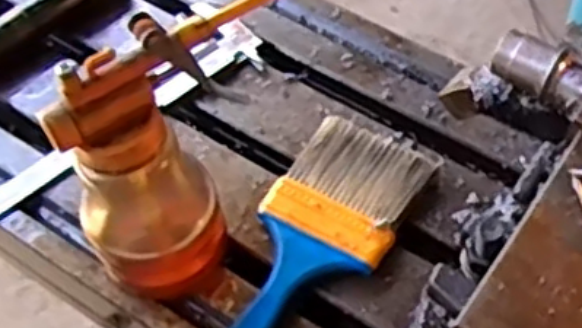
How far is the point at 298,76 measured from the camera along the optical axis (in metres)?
0.546

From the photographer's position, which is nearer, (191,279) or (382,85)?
(191,279)

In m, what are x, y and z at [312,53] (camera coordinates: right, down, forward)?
(0.014, -0.070, 0.555)

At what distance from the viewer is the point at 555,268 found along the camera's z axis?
338mm

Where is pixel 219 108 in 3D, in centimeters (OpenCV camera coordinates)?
(-4.3, -3.3, 53.5)

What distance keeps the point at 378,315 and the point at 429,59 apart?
18.1cm

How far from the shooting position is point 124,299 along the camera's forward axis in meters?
0.467

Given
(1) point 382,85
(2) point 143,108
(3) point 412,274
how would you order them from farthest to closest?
(1) point 382,85 → (3) point 412,274 → (2) point 143,108

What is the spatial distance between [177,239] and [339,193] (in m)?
0.092

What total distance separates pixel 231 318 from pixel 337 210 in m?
0.082

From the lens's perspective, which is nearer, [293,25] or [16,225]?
[16,225]

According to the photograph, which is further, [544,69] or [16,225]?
[16,225]

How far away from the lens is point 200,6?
0.583 metres

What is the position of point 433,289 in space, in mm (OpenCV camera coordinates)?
(74, 65, 439)

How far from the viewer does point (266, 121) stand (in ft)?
1.732

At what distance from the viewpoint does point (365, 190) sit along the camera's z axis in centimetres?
47.9

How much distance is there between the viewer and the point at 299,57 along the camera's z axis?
554 mm

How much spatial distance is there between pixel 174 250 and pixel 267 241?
2.06 inches

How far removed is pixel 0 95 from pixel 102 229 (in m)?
0.188

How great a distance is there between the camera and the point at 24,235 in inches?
19.47

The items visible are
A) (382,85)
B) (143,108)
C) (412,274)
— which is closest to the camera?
(143,108)

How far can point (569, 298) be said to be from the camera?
1.084 ft

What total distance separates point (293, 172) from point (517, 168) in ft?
0.421
